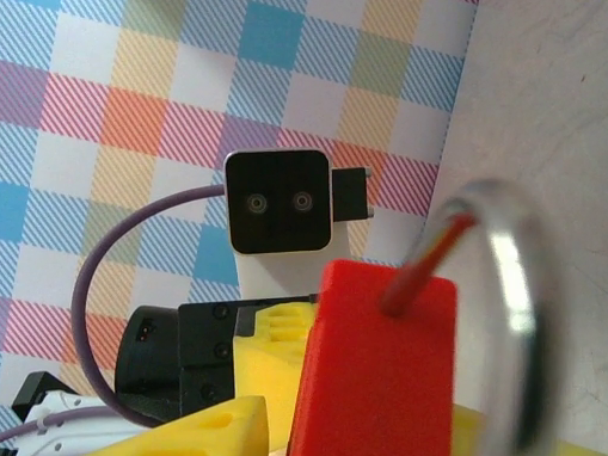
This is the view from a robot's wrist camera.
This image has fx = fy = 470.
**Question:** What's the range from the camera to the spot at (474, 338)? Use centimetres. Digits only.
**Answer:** 48.7

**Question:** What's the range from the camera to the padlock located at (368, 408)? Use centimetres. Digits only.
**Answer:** 6.5

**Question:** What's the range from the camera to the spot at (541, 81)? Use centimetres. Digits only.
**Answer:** 46.3

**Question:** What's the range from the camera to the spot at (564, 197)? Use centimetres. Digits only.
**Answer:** 38.5

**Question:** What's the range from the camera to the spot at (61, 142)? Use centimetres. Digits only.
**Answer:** 72.6

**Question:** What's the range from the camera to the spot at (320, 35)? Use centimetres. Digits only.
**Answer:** 73.6

